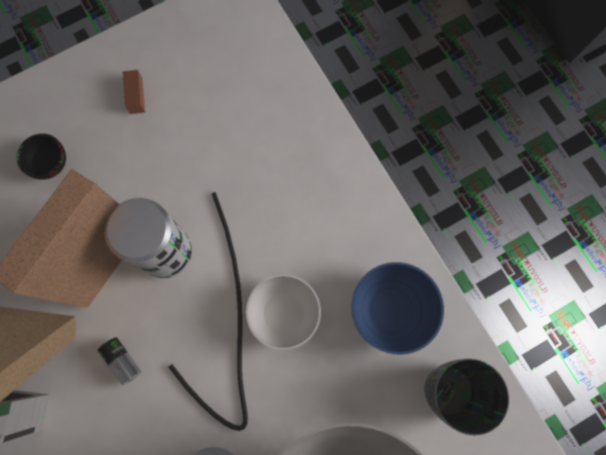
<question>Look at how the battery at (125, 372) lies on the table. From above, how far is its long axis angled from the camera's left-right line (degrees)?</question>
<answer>52°</answer>
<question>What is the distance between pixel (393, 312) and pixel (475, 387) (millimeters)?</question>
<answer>124 mm</answer>
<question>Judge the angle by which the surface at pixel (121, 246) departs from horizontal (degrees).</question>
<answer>1°</answer>
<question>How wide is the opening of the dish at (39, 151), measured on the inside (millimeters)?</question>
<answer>50 mm</answer>
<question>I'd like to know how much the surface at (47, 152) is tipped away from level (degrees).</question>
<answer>1°</answer>
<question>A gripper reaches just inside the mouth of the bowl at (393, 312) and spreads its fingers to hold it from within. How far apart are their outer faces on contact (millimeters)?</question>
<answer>96 mm</answer>
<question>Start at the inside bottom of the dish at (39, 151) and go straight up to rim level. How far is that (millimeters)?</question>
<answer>19 mm</answer>
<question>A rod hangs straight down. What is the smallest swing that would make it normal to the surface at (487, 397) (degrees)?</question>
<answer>82°</answer>
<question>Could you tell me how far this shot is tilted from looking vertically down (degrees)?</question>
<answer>14°</answer>
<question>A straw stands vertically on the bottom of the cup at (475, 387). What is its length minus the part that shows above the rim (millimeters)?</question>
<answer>75 mm</answer>
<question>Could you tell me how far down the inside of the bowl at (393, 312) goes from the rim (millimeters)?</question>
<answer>43 mm</answer>
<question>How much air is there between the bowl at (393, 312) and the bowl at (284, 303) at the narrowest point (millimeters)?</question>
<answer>34 mm</answer>
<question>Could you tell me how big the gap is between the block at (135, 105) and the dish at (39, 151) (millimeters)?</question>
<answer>89 mm</answer>
